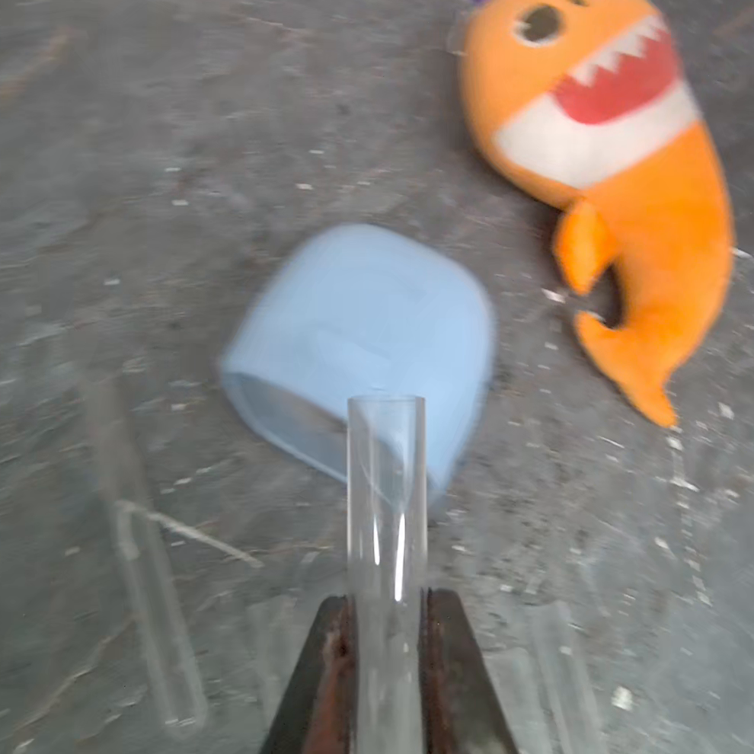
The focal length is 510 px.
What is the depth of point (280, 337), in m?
0.17
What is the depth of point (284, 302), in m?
0.17
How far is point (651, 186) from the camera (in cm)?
25.4
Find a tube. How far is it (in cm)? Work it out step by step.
Location: (388, 670)
Edges: (354, 606), (422, 606)
Apparent span = 422 - 354 = 68 px
Real span ~ 1.2 cm
Distance = focal length * real span / apparent span = 510 * 1.2 / 68 = 9.0 cm
